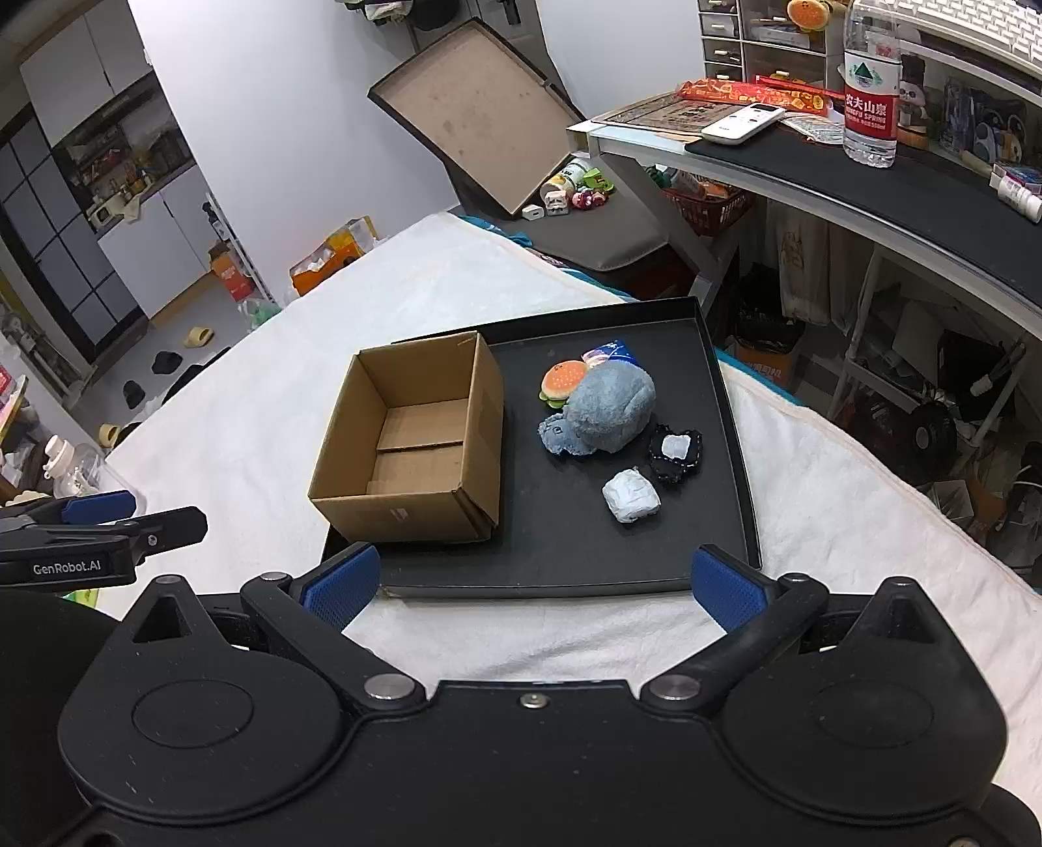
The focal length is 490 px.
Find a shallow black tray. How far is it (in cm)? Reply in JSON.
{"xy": [559, 542], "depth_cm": 44.3}
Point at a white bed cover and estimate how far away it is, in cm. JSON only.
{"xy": [233, 448], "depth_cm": 65.3}
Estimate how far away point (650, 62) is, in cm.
80.9
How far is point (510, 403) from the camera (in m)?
0.567
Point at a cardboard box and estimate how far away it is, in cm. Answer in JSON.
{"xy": [407, 466], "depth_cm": 53.1}
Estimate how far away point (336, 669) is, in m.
0.059
